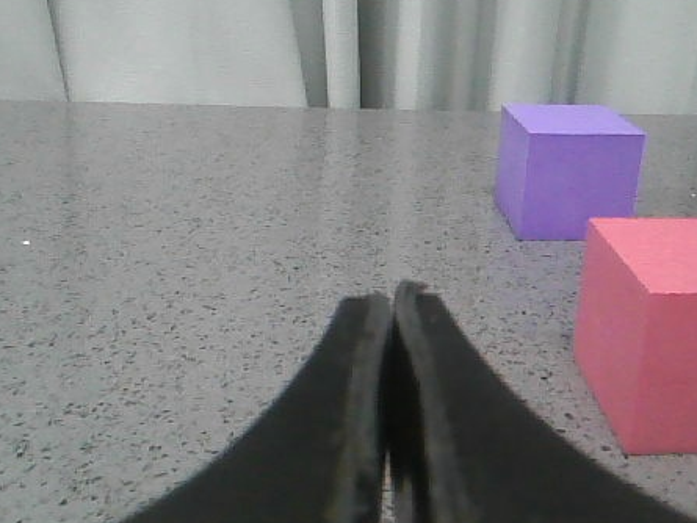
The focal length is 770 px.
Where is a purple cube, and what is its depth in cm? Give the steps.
Position in the image: (569, 158)
Edges: (499, 170), (638, 174)
Size in pixels = sqrt((638 - 499)**2 + (174 - 170)**2) = 139 px
Real size ~ 7.7 cm
Distance from the camera = focal length * real size / size in pixels = 770 * 7.7 / 139 = 42.7 cm
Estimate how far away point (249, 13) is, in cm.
63.2
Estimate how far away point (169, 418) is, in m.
0.260
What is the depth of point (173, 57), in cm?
64.2
